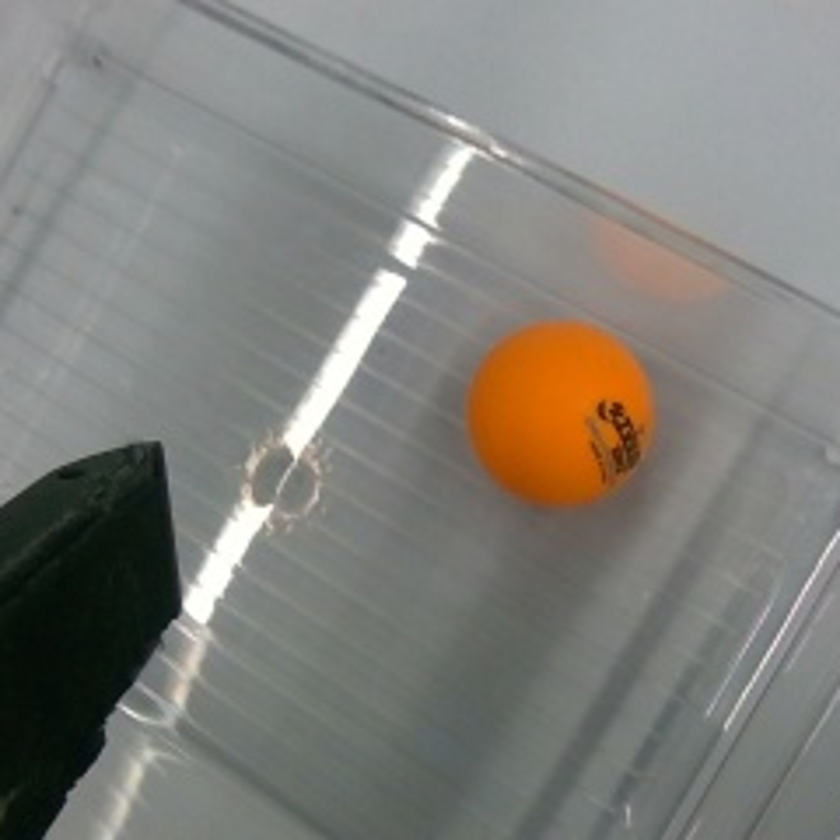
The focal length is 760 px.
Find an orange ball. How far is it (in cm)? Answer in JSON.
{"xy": [558, 393], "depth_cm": 15.5}
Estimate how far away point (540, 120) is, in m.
0.205
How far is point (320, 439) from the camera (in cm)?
20.8
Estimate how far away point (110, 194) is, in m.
0.224
